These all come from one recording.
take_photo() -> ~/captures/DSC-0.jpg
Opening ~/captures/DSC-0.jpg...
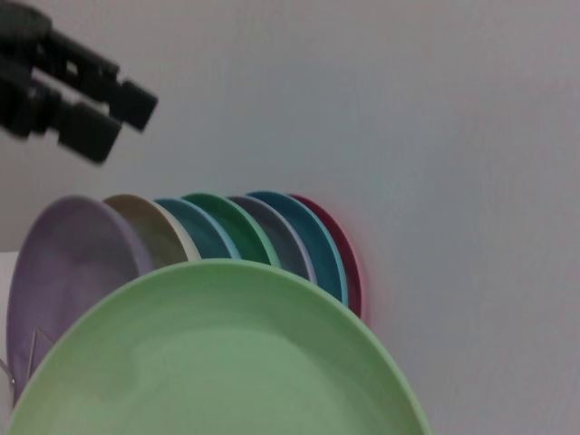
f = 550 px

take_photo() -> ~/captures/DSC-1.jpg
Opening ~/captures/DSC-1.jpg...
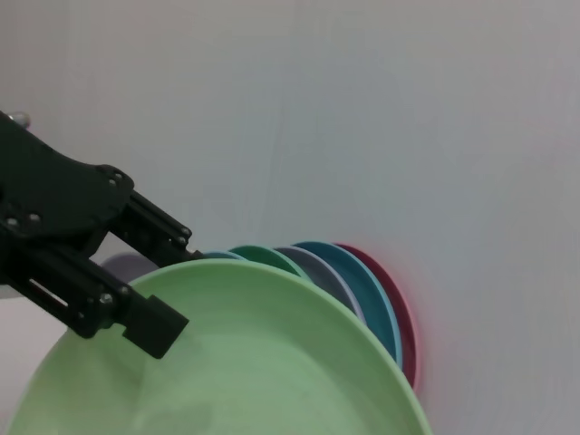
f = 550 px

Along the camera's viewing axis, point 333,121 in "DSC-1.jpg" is 21in out.
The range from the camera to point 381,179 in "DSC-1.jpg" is 20in.
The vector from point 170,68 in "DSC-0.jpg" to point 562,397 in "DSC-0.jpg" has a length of 20in.
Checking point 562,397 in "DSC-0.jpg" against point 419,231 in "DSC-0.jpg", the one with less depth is point 562,397 in "DSC-0.jpg".
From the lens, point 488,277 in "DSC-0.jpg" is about 17in away.
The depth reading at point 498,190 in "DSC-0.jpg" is 17in.
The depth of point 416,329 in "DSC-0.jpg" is 19in.
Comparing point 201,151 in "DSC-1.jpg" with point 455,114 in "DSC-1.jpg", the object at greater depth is point 201,151 in "DSC-1.jpg".
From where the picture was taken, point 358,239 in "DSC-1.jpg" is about 20in away.
